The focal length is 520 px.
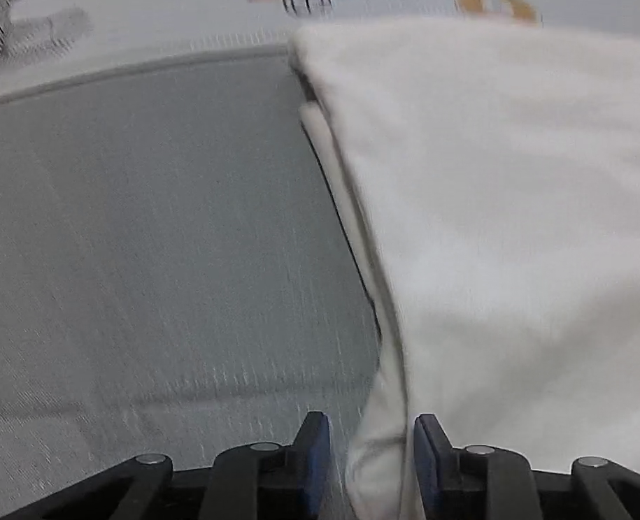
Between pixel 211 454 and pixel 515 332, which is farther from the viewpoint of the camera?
pixel 211 454

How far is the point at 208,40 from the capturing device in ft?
0.997

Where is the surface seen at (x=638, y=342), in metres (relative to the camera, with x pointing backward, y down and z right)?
(-0.182, 0.032, 0.129)

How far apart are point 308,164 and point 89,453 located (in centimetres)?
17.1

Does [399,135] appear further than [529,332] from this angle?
Yes

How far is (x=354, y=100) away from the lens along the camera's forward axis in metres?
0.219

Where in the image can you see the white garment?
[597,222]

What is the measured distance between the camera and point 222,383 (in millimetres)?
211

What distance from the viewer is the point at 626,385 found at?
177mm

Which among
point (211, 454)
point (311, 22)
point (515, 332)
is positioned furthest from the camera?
point (311, 22)

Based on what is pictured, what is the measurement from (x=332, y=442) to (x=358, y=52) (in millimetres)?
177

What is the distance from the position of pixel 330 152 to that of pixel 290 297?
7.4cm

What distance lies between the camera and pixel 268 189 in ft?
0.833

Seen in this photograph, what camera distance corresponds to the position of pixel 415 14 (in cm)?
31.9

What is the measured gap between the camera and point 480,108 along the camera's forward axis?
220 mm

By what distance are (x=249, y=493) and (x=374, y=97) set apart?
180mm

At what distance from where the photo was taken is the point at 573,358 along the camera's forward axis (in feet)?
0.582

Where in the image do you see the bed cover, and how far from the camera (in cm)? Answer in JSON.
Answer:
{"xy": [71, 265], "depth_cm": 23.6}

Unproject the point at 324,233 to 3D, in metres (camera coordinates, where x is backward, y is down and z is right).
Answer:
(-0.243, -0.013, 0.002)
